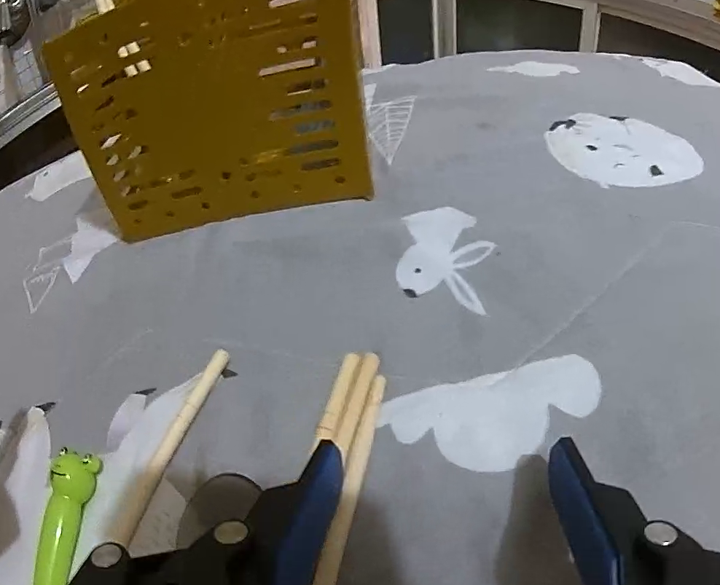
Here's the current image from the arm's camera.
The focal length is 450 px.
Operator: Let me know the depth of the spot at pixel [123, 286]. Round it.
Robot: 21 centimeters
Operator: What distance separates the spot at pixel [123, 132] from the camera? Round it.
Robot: 19 centimeters
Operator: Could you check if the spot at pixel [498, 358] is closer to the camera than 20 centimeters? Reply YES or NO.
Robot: YES
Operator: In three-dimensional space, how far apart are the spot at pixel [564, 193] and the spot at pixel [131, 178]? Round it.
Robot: 23 centimeters
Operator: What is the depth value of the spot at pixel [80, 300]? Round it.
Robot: 21 centimeters
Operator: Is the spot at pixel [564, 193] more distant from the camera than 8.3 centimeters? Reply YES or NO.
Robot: YES
